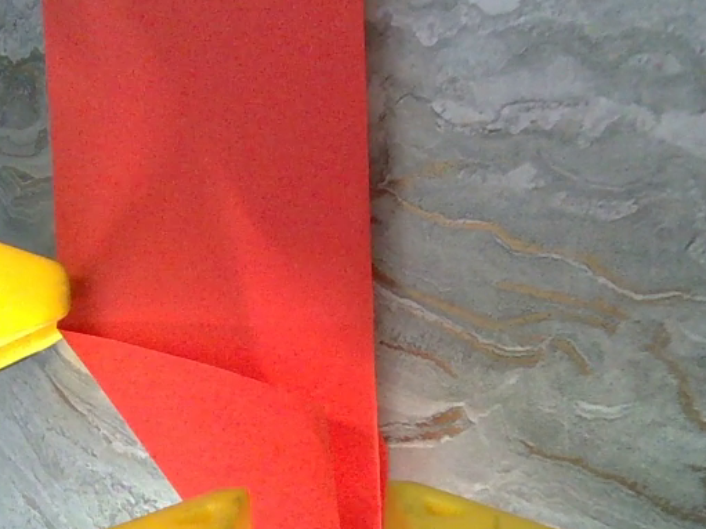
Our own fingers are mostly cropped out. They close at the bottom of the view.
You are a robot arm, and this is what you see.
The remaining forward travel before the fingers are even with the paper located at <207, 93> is 2.7 in.
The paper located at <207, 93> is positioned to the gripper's left.
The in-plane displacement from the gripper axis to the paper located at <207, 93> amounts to 1.0 in left and 2.5 in up.
